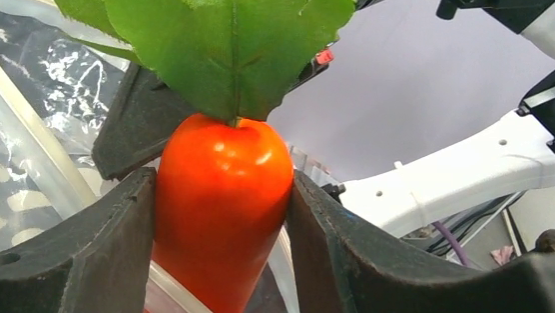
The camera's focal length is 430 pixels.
Relative to the camera, the carrot sits at a depth of 12.1 cm.
In reality, the carrot is 3.9 cm wide.
At full length, the carrot measures close to 5.8 cm.
